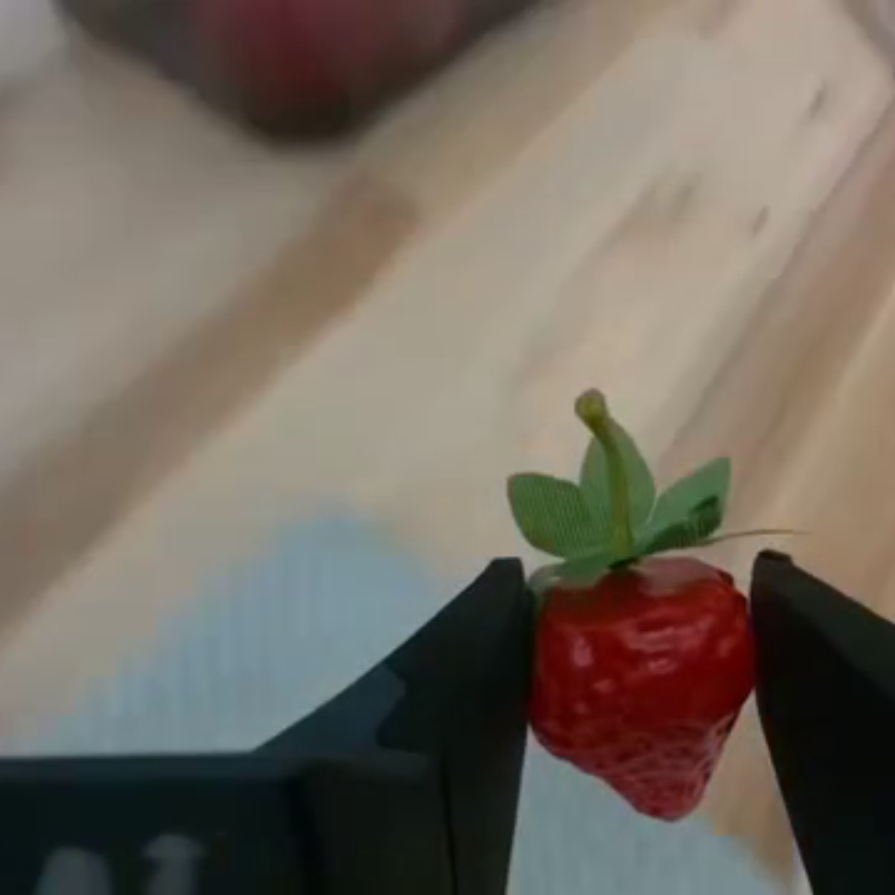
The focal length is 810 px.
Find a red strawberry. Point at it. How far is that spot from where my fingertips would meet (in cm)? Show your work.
Where the fingertips would meet: at (637, 596), depth: about 11.0 cm
Red strawberry: at (645, 632), depth: about 9.2 cm
Ahead = object depth - fingertip depth = 9.2 - 11.0 = -1.8 cm
Right of the fingertips: about -0.1 cm
Down from the fingertips: about 0.1 cm
Distance = sqrt(ahead^2 + right^2 + down^2) = sqrt((-1.8)^2 + (-0.1)^2 + 0.1^2) = 1.8 cm
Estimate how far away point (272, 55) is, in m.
0.22
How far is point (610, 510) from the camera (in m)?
0.11
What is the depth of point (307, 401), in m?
0.21
